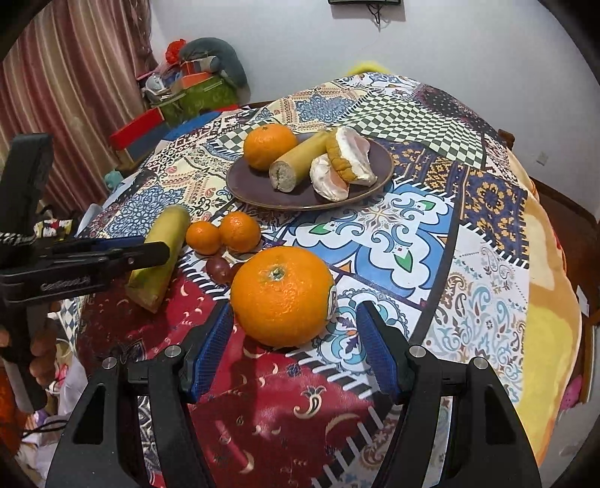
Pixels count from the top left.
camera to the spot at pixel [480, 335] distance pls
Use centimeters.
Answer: Approx. 11.5 centimeters
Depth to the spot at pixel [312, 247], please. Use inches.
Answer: Approx. 7.3 inches
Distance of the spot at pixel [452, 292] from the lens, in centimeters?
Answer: Approx. 13.5 centimeters
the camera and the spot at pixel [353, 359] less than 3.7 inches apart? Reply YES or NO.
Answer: NO
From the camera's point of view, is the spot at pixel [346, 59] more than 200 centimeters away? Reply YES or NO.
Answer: NO
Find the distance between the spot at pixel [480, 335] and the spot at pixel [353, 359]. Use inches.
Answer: Approx. 3.8 inches
